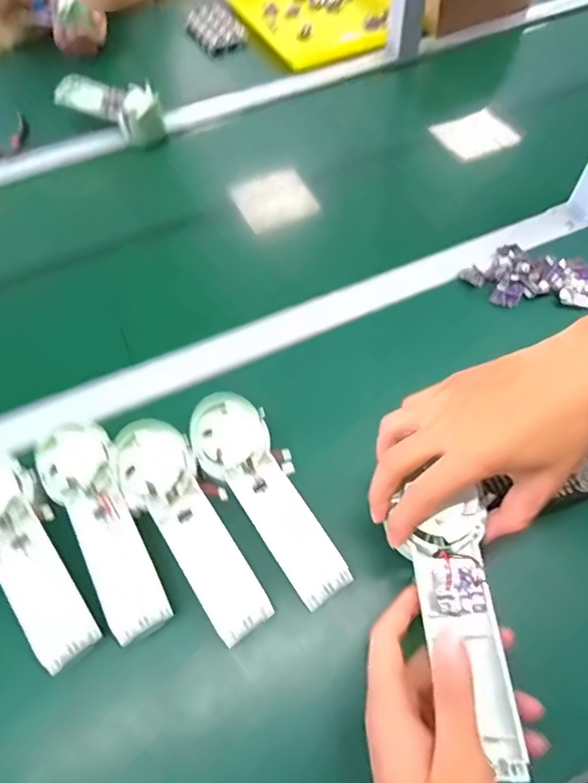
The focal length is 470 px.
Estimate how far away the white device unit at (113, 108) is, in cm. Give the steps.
Edge pixels: (54, 102), (163, 114)
True size ≈ 16.2 cm
Apparent size = √((163 − 54)² + (114 − 102)²) = 110 px
Depth = focal length × true size / apparent size = 470 × 16.2 / 110 = 69.2 cm
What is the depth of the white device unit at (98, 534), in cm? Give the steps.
Edge pixels: (62, 427), (144, 633)
True size ≈ 17.5 cm
Apparent size = √((144 − 62)² + (633 − 427)²) = 222 px
Depth = focal length × true size / apparent size = 470 × 17.5 / 222 = 37.0 cm
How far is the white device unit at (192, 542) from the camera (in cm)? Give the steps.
Edge pixels: (130, 423), (242, 640)
True size ≈ 19.2 cm
Apparent size = √((242 − 130)² + (640 − 423)²) = 244 px
Depth = focal length × true size / apparent size = 470 × 19.2 / 244 = 37.0 cm
